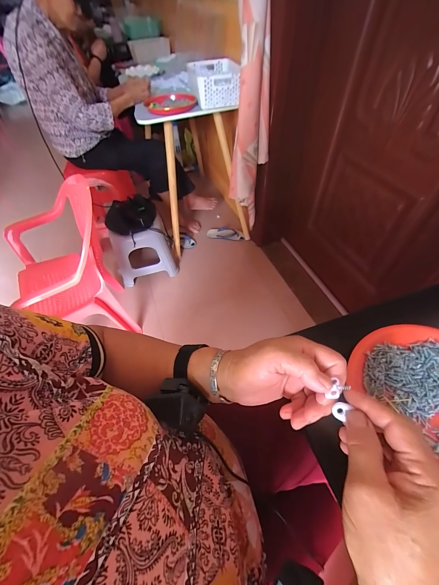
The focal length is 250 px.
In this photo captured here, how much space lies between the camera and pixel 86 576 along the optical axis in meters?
0.137

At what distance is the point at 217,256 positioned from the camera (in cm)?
158.9

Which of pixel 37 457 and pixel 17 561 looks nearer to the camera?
pixel 17 561

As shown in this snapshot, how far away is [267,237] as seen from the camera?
5.035ft

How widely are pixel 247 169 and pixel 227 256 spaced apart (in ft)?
1.892

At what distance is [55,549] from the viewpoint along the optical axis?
135 mm

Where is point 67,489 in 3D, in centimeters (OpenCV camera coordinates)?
(-9.4, 12.2, 15.5)

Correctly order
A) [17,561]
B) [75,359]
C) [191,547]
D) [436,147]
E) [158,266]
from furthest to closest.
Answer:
[158,266], [436,147], [75,359], [191,547], [17,561]

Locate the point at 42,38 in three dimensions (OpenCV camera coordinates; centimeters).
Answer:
(-62.9, -90.4, 89.0)

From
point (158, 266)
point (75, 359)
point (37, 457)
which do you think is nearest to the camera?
point (37, 457)

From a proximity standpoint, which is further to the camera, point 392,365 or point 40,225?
point 40,225

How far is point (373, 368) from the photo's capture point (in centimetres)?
30.4

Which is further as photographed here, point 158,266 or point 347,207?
point 158,266

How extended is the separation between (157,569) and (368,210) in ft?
3.833

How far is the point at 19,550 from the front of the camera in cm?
12.6

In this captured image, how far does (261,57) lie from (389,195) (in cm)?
64.4

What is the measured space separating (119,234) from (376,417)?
4.093 ft

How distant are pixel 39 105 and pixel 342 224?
1404 millimetres

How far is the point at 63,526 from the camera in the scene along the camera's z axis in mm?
144

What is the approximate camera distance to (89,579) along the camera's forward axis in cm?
13.8

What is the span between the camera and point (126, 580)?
0.147 meters

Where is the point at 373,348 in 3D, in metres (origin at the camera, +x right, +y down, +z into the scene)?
(0.193, 0.070, 0.314)

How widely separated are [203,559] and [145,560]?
0.065m
